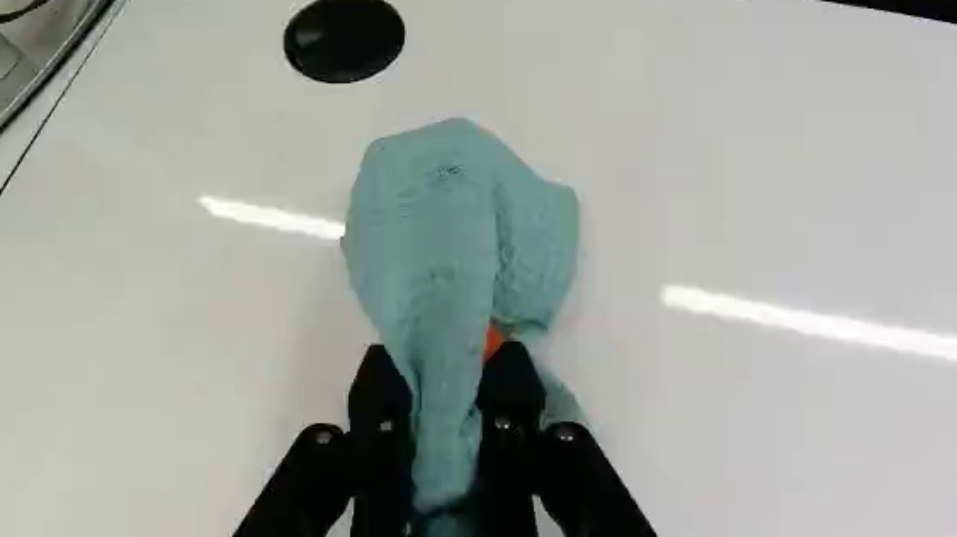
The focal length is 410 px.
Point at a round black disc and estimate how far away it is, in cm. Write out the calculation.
Pixel: (344, 38)
Edge pixels: (284, 38), (403, 38)
Size in the image = 403 - 284 = 119 px
Physical size ~ 8.4 cm
Depth = focal length * physical size / size in the image = 410 * 8.4 / 119 = 28.9 cm
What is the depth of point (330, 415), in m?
0.19
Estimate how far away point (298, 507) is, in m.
0.10
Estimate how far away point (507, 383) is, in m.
0.13
